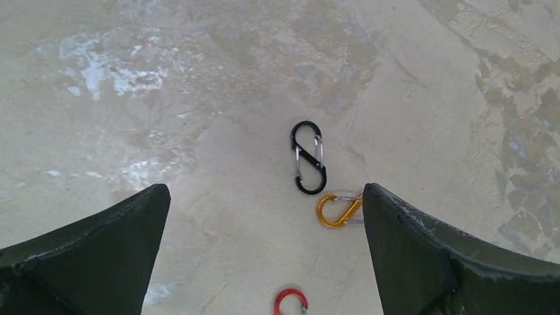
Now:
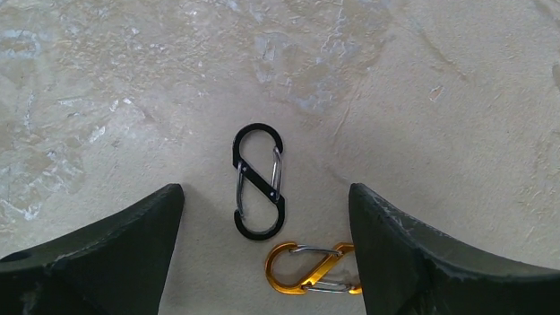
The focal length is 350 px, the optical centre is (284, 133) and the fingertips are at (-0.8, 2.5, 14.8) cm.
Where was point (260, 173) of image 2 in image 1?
[309, 152]
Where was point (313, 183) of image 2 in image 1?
[340, 157]
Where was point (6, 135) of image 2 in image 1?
[144, 140]
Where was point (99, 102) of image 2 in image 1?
[202, 114]
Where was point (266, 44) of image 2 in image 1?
[303, 71]
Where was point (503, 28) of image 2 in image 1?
[443, 54]
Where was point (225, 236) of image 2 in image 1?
[290, 194]
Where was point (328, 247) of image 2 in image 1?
[354, 197]
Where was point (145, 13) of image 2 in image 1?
[226, 55]
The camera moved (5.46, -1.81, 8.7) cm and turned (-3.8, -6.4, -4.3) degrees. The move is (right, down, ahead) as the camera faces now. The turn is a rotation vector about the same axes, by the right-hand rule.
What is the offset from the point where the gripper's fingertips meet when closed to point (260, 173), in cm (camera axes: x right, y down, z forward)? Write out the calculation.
In image 1: (309, 152)
Lens distortion: small
Without the rotation = (309, 152) rotated by (3.8, 6.4, 4.3) degrees = (348, 132)
Parallax in x = 348 - 260 = 88 px
Pixels from centre = 348 - 284 = 64 px
Depth = (focal length * move right - pixels from centre * move ahead) / parallax = (350 * 5.46 - 64 * 8.7) / 88 = (1911 - 556.8) / 88 = 1354.2 / 88 = 15.4 cm
Right of the camera = (x - centre x) * depth / focal length = (260 - 284) * 15.4 / 350 = -1.1 cm
Down from the camera = (y - centre y) * depth / focal length = (173 - 133) * 15.4 / 350 = 1.8 cm
Offset = (right, down, depth) - fingertips = (-1.1, 1.8, 15.4) - (-0.8, 2.5, 14.8) = (-0.3, -0.7, 0.6) cm
Between the fingers? maybe
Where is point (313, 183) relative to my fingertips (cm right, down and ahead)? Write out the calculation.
In image 1: (340, 157)
Lens distortion: small
Without the rotation = (340, 157) rotated by (3.8, 6.4, 4.3) degrees = (380, 140)
Parallax in x = 380 - 313 = 67 px
Pixels from centre = 380 - 284 = 96 px
Depth = (focal length * move right - pixels from centre * move ahead) / parallax = (350 * 5.46 - 96 * 8.7) / 67 = (1911 - 835.2) / 67 = 1075.8 / 67 = 16.1 cm
Right of the camera = (x - centre x) * depth / focal length = (313 - 284) * 16.1 / 350 = 1.3 cm
Down from the camera = (y - centre y) * depth / focal length = (183 - 133) * 16.1 / 350 = 2.3 cm
Offset = (right, down, depth) - fingertips = (1.3, 2.3, 16.1) - (-0.8, 2.5, 14.8) = (2.1, -0.2, 1.3) cm
Between the fingers? maybe
